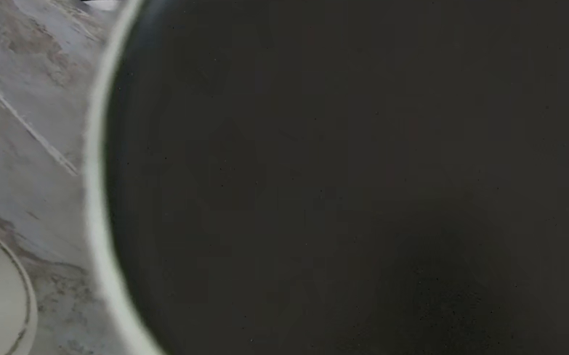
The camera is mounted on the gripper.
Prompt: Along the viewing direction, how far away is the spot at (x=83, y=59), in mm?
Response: 483 mm

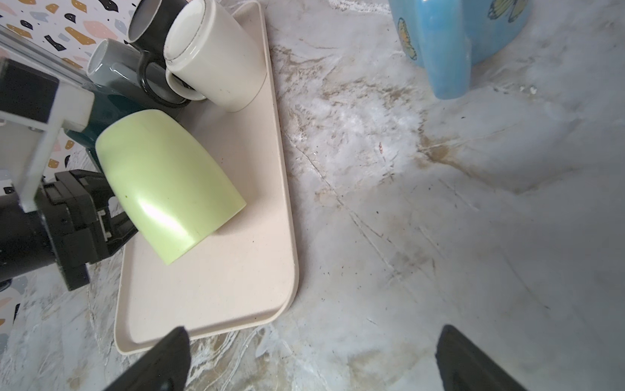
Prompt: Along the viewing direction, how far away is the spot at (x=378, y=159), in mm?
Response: 201 mm

